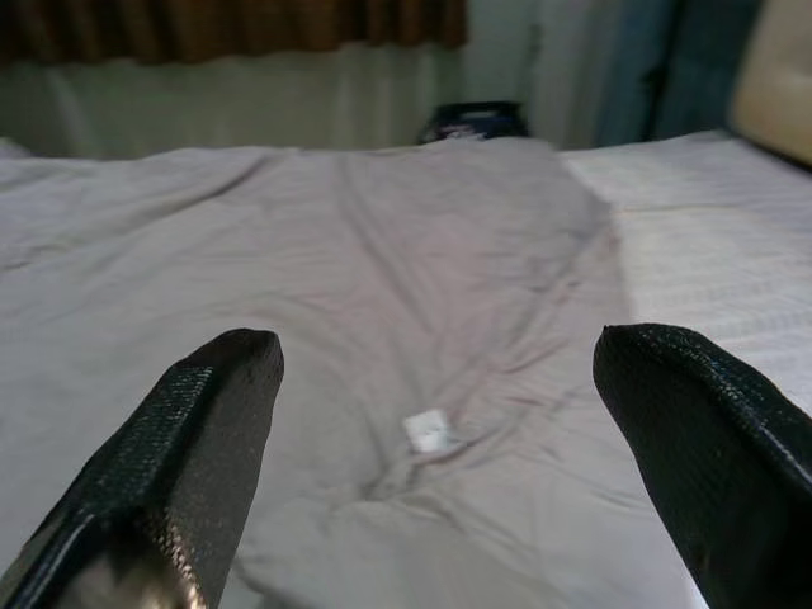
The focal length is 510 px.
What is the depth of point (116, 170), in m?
0.943
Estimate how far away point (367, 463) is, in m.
0.420
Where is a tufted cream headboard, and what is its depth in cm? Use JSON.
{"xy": [774, 95], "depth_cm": 97.6}
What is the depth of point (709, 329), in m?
0.596
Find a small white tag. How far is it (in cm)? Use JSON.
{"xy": [426, 430], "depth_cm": 41.4}
